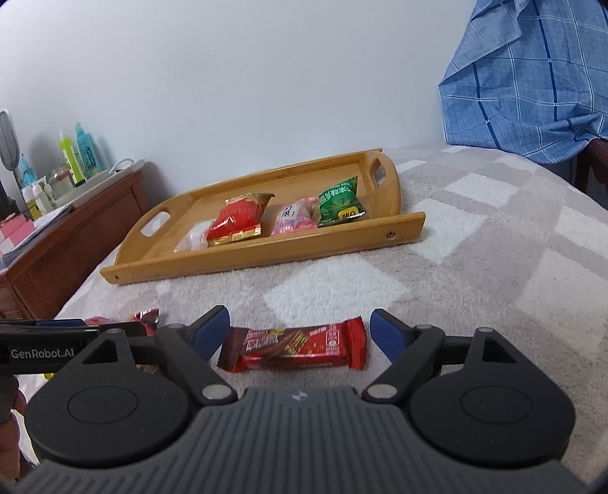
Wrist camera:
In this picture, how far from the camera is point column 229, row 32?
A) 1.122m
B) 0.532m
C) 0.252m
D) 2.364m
B) 0.532m
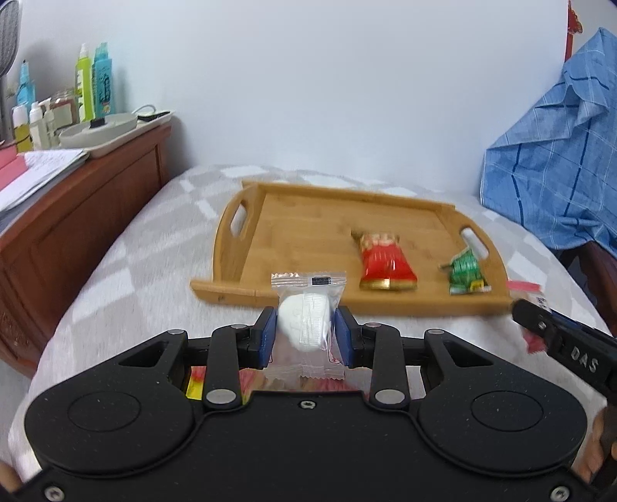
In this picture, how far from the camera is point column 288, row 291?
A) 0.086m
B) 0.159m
B) 0.159m
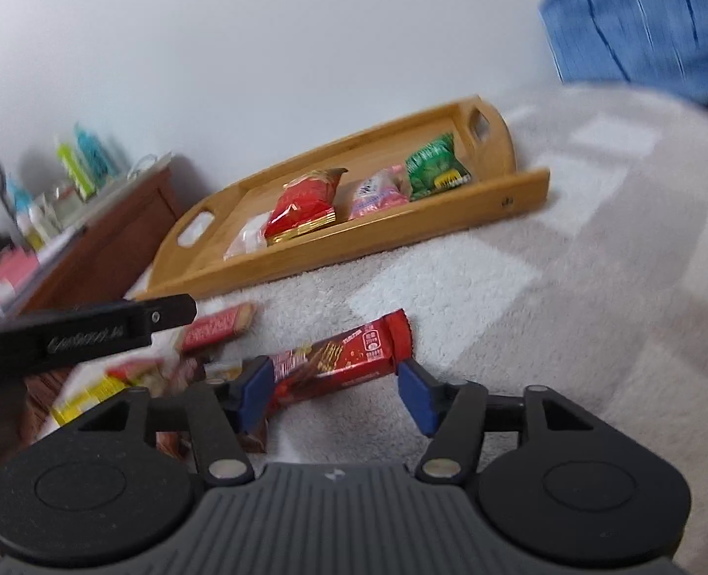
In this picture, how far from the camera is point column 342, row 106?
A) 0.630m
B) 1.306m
A) 0.630m
